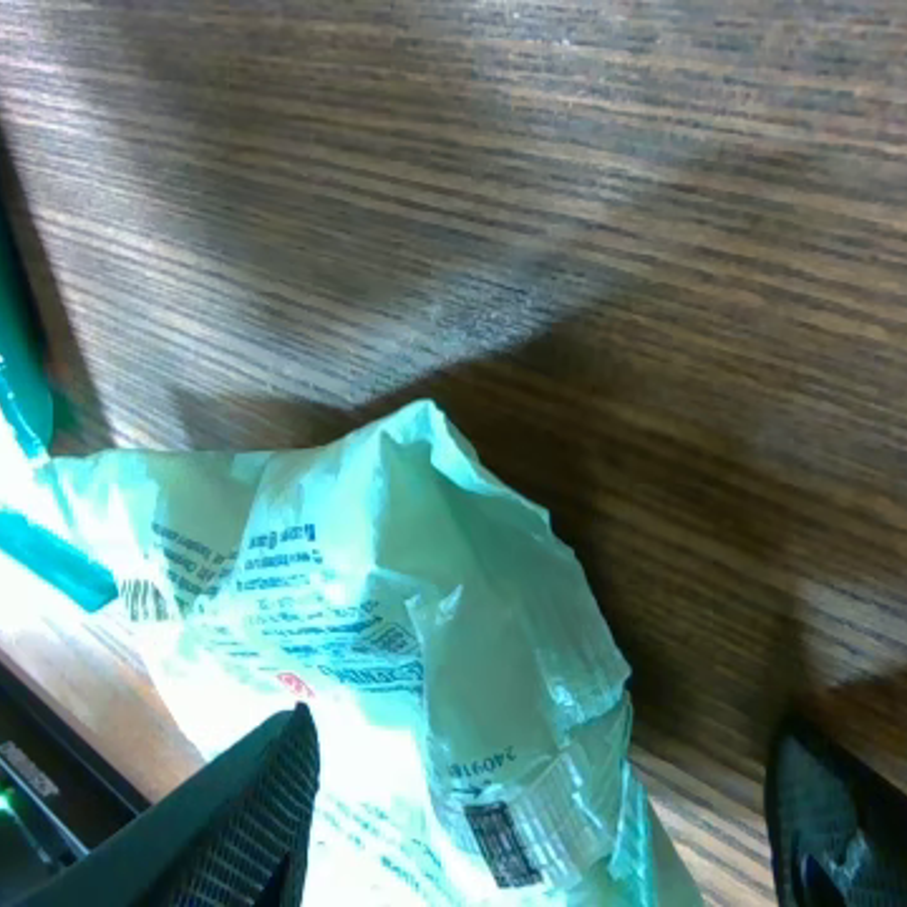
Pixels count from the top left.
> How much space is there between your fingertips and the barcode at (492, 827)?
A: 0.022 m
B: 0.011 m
B
